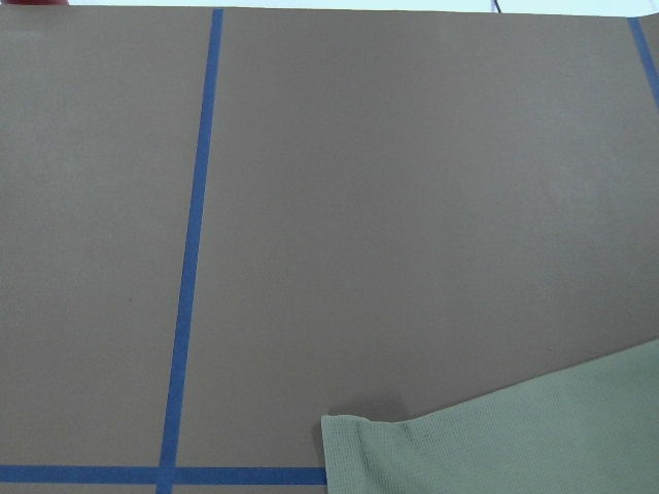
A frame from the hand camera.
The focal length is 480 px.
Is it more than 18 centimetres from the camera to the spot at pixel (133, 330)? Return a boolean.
True
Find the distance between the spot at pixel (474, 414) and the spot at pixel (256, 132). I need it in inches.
~9.1 inches
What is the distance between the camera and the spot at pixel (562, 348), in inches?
~11.1 inches
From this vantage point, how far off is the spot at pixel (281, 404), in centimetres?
~26.4 centimetres
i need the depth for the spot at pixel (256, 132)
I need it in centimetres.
~33.9 centimetres
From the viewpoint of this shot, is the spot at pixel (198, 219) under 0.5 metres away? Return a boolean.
True
